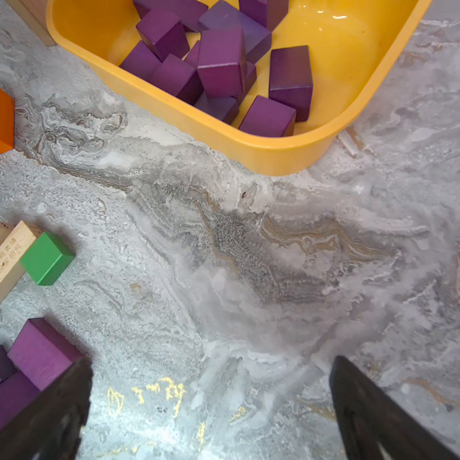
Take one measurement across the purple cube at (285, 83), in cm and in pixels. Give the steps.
Real size: about 2.9 cm
Opposite edges: (269, 83), (312, 83)
Size in the image = 312 - 269 = 43 px
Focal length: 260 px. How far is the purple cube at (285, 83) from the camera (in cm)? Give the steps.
Depth = focal length * real size / size in the image = 260 * 2.9 / 43 = 17.5 cm
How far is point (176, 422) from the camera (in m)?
0.172
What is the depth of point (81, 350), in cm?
19.9
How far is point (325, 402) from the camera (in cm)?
15.7
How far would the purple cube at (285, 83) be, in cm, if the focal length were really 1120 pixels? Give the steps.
Depth = focal length * real size / size in the image = 1120 * 2.9 / 43 = 75.5 cm
